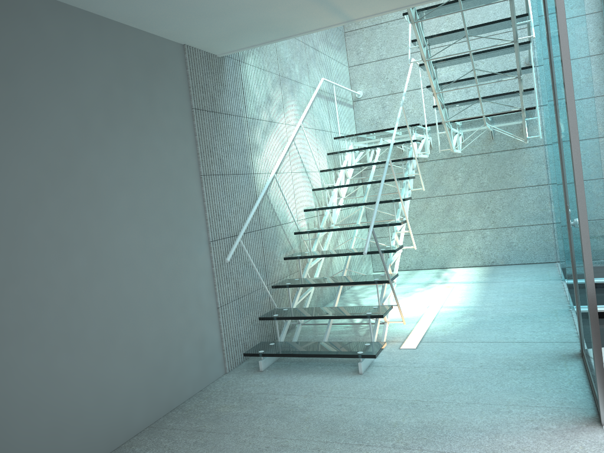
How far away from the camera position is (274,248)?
3917 millimetres

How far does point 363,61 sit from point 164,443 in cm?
479

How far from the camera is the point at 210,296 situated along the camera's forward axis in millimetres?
3120

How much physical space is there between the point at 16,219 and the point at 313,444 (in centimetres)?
148

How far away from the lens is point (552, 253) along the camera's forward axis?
5389mm

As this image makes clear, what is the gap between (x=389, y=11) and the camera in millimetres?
2977

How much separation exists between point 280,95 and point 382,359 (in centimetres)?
228

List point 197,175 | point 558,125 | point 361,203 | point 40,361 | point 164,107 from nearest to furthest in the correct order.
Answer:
point 40,361 < point 558,125 < point 164,107 < point 197,175 < point 361,203

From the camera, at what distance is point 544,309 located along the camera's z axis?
3.71 metres

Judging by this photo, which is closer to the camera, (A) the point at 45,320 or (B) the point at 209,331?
(A) the point at 45,320

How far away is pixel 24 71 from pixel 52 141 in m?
0.29

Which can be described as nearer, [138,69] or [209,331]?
[138,69]

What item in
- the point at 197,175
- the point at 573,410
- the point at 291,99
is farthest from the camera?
the point at 291,99

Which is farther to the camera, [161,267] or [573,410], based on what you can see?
[161,267]

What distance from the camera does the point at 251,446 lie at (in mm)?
2203

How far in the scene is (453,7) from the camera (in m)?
3.78

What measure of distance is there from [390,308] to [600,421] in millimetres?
1351

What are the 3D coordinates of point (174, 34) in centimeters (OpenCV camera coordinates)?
(-72, -97, 293)

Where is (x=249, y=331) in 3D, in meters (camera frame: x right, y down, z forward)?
(-0.35, 0.81, 3.46)

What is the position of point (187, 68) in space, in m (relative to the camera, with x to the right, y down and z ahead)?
(-0.69, -0.84, 3.13)

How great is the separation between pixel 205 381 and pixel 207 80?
5.99 feet

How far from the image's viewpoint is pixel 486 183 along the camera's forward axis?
18.4ft

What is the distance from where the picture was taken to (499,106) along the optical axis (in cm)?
548
